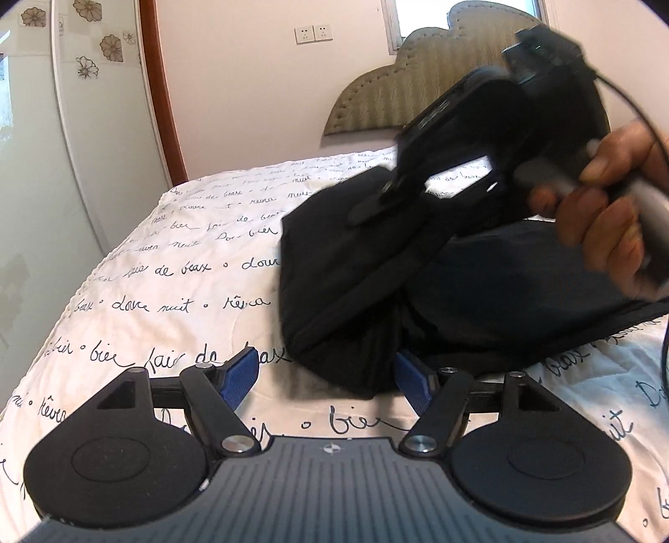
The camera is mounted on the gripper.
Question: For my depth test, please say which of the surface at <82, 330> and the surface at <213, 142> is the farther object.
Answer: the surface at <213, 142>

Question: what is distance of the surface at <85, 356> to the camera
Use mm.
Answer: roughly 199 mm

Question: Depth of the surface at <448, 327> from the viewer in mm?
Answer: roughly 165 mm

Question: I'm wondering how far the surface at <214, 278> is from the surface at <146, 80>. Use mm.
Answer: roughly 1392 mm

